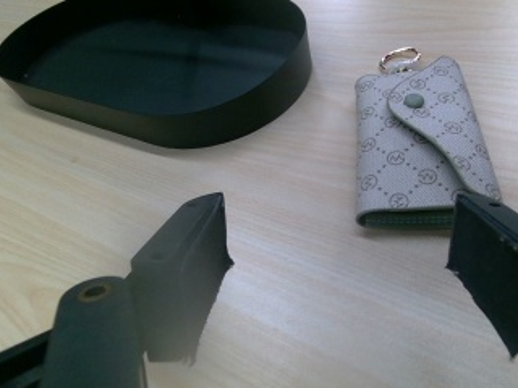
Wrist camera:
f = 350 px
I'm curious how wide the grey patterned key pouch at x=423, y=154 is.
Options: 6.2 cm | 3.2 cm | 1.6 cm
6.2 cm
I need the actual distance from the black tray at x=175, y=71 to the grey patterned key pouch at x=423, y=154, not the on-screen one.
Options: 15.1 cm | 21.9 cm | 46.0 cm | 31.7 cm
21.9 cm
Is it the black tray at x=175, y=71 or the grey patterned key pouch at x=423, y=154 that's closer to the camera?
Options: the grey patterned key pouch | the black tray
the grey patterned key pouch
